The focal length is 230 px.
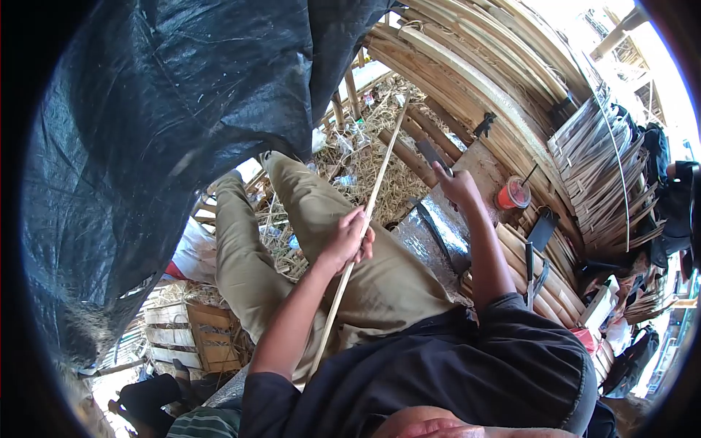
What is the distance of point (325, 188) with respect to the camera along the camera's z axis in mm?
597

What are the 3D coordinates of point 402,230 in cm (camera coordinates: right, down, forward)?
(10.1, 3.7, 60.5)

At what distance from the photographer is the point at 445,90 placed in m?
0.595

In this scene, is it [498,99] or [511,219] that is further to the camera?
[511,219]

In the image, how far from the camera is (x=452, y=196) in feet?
1.451

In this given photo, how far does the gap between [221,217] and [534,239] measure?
3.171 ft

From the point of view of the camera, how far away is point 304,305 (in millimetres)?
368

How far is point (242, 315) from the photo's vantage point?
0.422m

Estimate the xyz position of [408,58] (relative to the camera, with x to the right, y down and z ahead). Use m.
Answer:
(0.140, -0.512, 0.581)

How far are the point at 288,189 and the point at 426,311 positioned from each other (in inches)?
18.15

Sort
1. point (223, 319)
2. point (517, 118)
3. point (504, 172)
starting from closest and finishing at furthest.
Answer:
1. point (517, 118)
2. point (504, 172)
3. point (223, 319)

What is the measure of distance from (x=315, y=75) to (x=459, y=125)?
50.9cm

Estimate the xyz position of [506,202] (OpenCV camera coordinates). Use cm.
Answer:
(41.5, -4.4, 56.7)

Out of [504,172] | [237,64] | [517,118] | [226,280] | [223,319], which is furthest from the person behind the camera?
[223,319]

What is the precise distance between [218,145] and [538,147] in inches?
37.28

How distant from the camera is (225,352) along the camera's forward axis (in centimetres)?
83.9

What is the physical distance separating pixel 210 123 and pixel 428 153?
51.3 cm

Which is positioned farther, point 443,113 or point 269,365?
point 443,113

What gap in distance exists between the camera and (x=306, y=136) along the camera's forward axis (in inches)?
21.94

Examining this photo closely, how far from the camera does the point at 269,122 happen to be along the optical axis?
1.572ft

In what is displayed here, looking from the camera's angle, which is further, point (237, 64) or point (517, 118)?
point (517, 118)

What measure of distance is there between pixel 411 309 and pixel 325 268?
180 mm

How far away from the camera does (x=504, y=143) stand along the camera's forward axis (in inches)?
22.97
